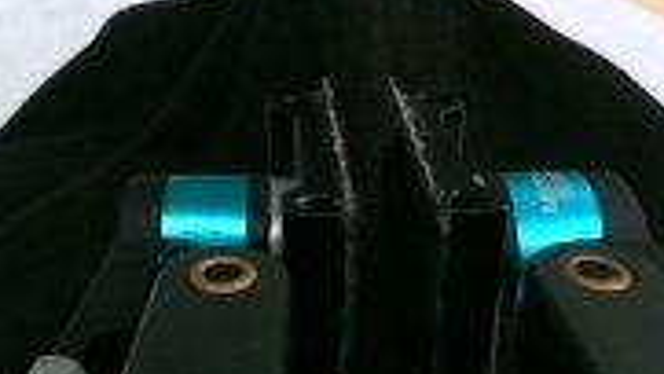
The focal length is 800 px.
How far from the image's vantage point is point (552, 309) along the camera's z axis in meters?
0.069

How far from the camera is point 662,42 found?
0.383 meters

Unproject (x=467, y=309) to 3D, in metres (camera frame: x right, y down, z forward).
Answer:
(0.013, 0.012, 0.082)

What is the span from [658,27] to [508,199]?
35.0 cm

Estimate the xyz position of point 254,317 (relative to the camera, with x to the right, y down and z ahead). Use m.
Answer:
(-0.006, 0.010, 0.064)

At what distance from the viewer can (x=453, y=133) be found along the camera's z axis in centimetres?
9.5

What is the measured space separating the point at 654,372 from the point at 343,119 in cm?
6.1

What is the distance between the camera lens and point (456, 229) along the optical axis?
7.9 centimetres

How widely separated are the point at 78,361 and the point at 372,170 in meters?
0.047

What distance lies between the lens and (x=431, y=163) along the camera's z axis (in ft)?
0.289

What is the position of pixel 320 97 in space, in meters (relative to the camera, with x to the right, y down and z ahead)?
(-0.002, -0.013, 0.112)

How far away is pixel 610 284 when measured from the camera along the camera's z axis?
71mm

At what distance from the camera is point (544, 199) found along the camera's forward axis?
0.084m

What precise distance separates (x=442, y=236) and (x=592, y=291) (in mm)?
16

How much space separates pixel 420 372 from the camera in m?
0.088

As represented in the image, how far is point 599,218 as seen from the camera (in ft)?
0.276
